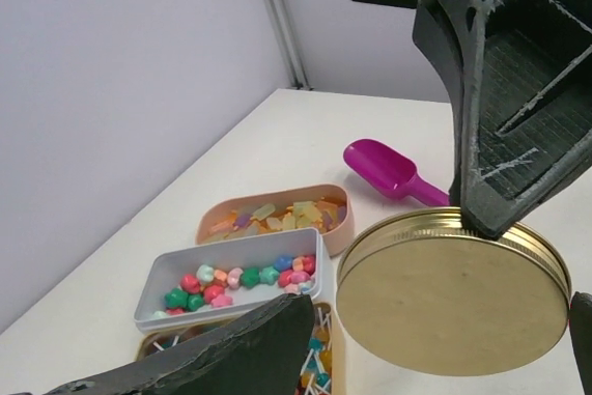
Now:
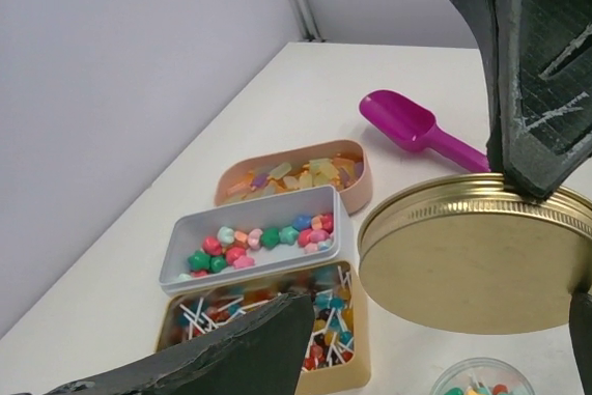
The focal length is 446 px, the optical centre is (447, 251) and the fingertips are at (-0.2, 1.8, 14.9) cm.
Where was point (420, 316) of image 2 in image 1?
[394, 354]
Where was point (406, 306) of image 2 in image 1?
[381, 342]
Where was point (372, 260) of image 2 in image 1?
[347, 290]
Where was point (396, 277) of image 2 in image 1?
[370, 309]
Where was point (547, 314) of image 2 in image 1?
[514, 351]
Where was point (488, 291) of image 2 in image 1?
[455, 324]
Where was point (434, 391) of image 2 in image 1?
out of view
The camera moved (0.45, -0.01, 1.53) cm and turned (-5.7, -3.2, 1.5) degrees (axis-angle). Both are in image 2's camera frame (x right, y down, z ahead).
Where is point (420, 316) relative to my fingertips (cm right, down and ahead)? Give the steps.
Same point in image 1: (394, 354)
Lens distortion: small
Corrected for the turn = (394, 354) rotated by (5.7, 3.2, -1.5) degrees = (422, 309)
Parallax in y = 309 - 316 = -7 px, too small to triangulate
Depth ≈ 15.6 cm
Right of the camera = (x - centre x) · depth / focal length = (420 - 447) · 15.6 / 446 = -0.9 cm
Down from the camera = (y - centre y) · depth / focal length = (316 - 251) · 15.6 / 446 = 2.3 cm
Offset = (right, down, depth) - fingertips = (-0.9, 2.3, 15.6) - (-0.2, 1.8, 14.9) = (-0.7, 0.5, 0.7) cm
Between the fingers? yes
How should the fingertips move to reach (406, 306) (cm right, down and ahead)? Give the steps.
Same point in image 1: (381, 342)
Lens distortion: small
Corrected for the turn = (381, 342) rotated by (5.7, 3.2, -1.5) degrees = (409, 297)
Parallax in y = 297 - 306 = -9 px, too small to triangulate
Depth ≈ 15.0 cm
Right of the camera = (x - centre x) · depth / focal length = (406 - 447) · 15.0 / 446 = -1.4 cm
Down from the camera = (y - centre y) · depth / focal length = (306 - 251) · 15.0 / 446 = 1.8 cm
Offset = (right, down, depth) - fingertips = (-1.4, 1.8, 15.0) - (-0.2, 1.8, 14.9) = (-1.2, 0.0, 0.1) cm
Between the fingers? yes
